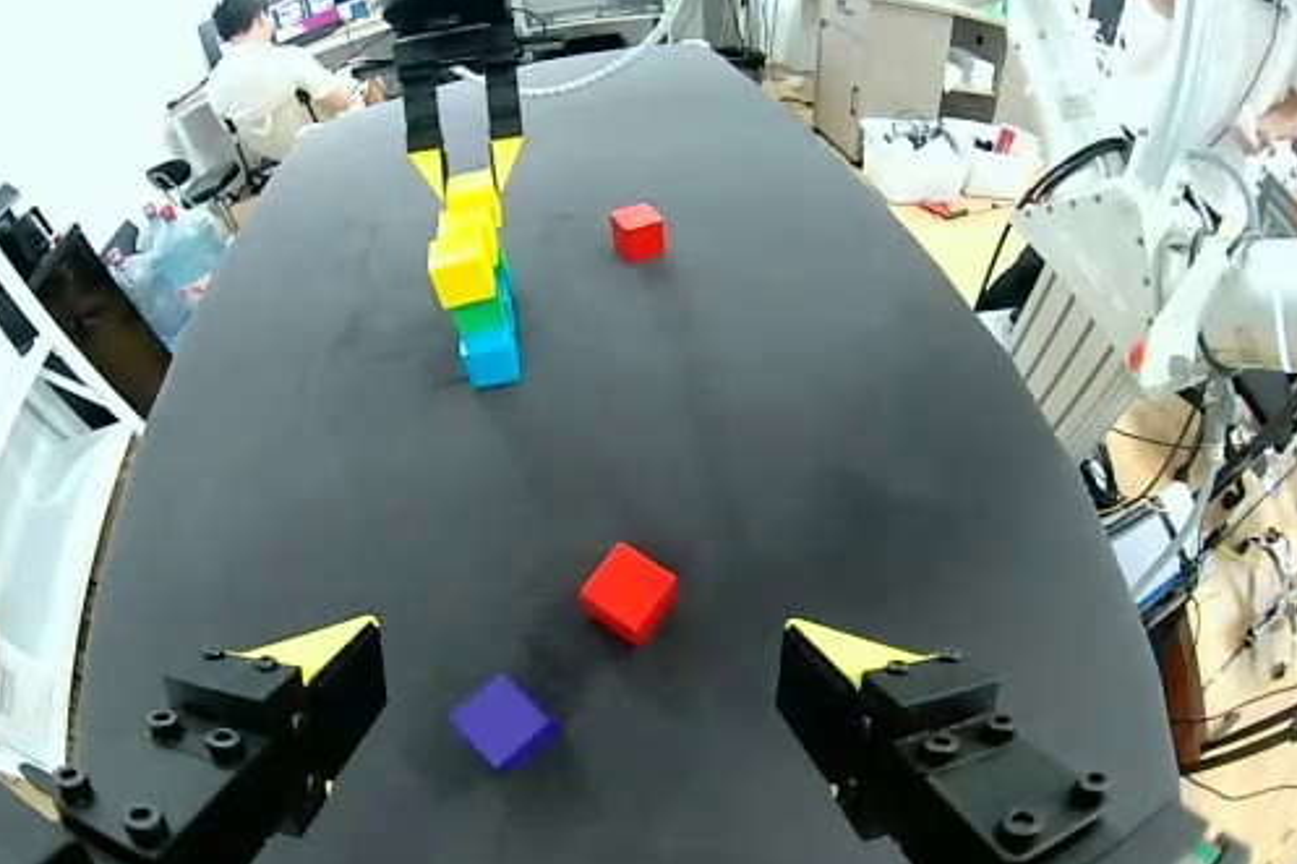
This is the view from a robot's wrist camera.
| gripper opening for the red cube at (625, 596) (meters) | 0.035 |
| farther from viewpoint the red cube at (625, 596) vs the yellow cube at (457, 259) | yellow cube |
